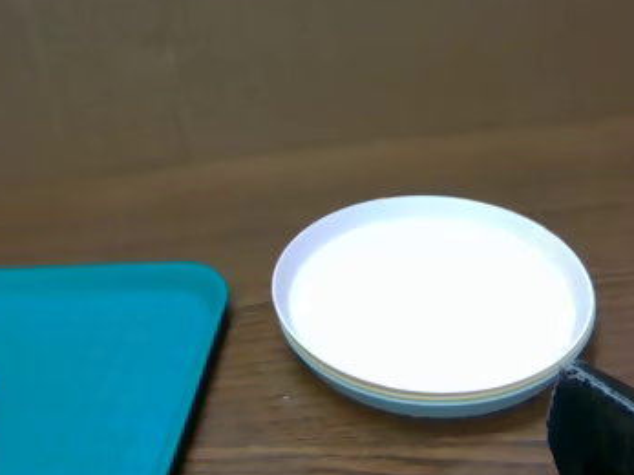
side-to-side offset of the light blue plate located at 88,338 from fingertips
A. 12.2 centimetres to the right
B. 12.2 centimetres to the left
B
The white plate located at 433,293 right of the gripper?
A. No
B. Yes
B
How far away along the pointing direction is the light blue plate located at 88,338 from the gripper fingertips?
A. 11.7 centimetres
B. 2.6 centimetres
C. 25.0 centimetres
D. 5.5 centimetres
C
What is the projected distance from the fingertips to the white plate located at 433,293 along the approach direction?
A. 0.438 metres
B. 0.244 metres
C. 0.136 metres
B
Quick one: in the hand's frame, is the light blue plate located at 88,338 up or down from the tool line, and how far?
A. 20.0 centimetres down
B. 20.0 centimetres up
A
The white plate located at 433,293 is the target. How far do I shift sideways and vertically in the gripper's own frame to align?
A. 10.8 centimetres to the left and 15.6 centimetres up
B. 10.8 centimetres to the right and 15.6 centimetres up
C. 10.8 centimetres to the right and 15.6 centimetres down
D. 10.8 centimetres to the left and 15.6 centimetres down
C
